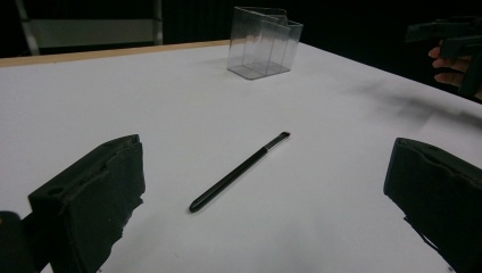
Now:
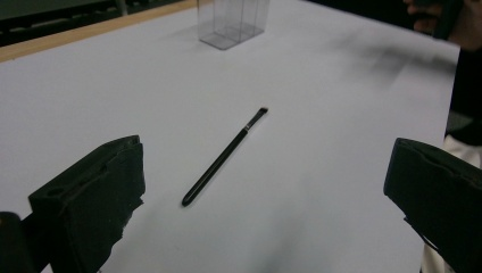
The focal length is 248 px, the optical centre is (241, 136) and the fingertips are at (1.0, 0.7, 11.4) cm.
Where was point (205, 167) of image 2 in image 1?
[218, 177]
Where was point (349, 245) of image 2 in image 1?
out of view
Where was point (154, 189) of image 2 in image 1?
[161, 192]
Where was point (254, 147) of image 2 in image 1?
[272, 165]
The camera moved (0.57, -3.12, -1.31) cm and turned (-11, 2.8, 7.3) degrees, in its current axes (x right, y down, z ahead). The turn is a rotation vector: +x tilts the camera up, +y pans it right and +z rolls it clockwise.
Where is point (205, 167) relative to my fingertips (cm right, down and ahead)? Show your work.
In image 1: (218, 177)
Lens distortion: small
Without the rotation = (218, 177) rotated by (11, -2.8, -7.3) degrees = (208, 133)
Disparity in y = 133 - 167 = -34 px
Pixels from centre = 133 - 136 = -3 px
Depth = (focal length * move down - pixels from centre * move ahead) / disparity = (248 * (-3.12) - (-3) * (-1.31)) / (-34) = (-773.76 - 3.93) / (-34) = -777.69 / (-34) = 22.9 cm
Right of the camera = (x - centre x) * depth / focal length = (205 - 241) * 22.9 / 248 = -3.3 cm
Down from the camera = (y - centre y) * depth / focal length = (167 - 136) * 22.9 / 248 = 2.9 cm
From the fingertips = (right, down, depth) - fingertips = (-3.3, 2.9, 22.9) - (1.0, 0.7, 11.4) = (-4.3, 2.2, 11.5) cm
Would closing now pinch that exact spot? no
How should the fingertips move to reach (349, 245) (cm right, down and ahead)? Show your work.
In image 1: out of view, so can't triangulate
Estimated depth ~ 18.7 cm
Right of the camera ~ 8.3 cm
Down from the camera ~ 8.3 cm
From the fingertips = (right, down, depth) - fingertips = (8.3, 8.3, 18.7) - (1.0, 0.7, 11.4) = (7.3, 7.6, 7.3) cm
Would closing now pinch that exact spot? no
